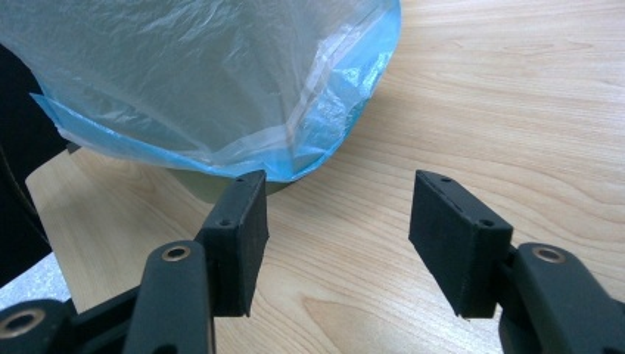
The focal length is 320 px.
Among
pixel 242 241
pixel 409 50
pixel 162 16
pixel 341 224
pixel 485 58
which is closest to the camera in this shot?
pixel 242 241

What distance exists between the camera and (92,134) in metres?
0.19

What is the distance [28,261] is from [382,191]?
4.647ft

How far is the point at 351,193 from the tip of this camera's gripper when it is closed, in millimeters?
109

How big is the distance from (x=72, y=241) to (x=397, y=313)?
11.82 inches

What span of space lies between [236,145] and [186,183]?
13.5cm

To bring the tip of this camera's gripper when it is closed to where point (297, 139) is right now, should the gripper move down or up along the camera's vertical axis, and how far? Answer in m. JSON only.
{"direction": "up", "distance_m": 0.026}

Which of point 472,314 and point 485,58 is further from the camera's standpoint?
point 485,58

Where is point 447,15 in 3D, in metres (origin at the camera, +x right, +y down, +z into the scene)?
(0.162, -0.193, 0.381)

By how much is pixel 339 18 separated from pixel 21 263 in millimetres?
1434

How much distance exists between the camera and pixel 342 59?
0.19 metres

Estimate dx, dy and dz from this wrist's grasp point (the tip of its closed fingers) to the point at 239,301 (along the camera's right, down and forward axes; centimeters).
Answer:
(-2.6, 2.3, -3.6)

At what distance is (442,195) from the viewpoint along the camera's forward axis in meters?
0.09

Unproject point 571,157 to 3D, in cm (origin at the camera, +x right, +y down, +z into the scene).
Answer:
(14.8, -1.1, 18.2)

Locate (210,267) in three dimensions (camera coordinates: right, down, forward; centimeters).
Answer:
(-2.3, 2.1, 7.2)

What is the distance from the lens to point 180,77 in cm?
15.6

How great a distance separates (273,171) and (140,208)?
0.19 metres

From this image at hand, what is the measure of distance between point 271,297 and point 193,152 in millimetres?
94

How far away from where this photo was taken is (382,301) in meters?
0.16

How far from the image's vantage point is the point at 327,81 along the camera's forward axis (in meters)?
0.18

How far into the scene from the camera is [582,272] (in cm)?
6.0

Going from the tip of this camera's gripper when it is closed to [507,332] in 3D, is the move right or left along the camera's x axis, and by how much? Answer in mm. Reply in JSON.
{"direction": "right", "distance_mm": 32}

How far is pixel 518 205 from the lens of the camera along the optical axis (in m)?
0.17

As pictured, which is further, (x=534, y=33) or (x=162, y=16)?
(x=534, y=33)

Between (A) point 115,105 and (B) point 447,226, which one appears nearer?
(B) point 447,226

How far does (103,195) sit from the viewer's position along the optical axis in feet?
1.13

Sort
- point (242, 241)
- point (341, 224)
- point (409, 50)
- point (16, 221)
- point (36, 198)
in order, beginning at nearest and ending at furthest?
point (242, 241) → point (341, 224) → point (409, 50) → point (36, 198) → point (16, 221)
